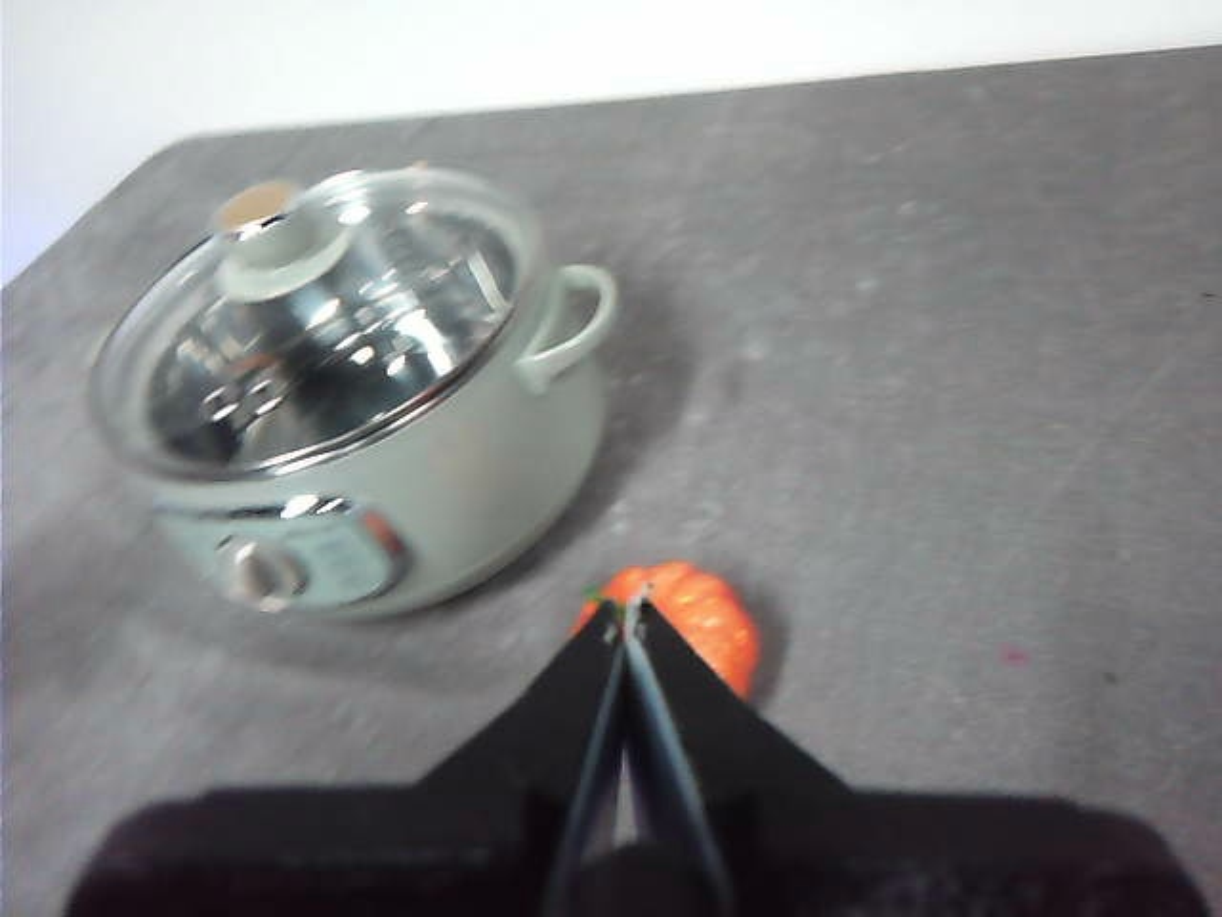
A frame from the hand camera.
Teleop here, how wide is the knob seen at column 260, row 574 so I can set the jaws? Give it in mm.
The knob seen at column 260, row 574: about 39 mm.
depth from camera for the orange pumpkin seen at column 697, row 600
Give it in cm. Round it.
Close to 37 cm.
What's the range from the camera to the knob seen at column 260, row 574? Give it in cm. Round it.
39 cm or so.
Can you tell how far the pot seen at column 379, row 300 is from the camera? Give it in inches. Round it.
Somewhere near 20 in.
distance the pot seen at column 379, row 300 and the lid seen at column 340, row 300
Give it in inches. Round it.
Close to 1 in.
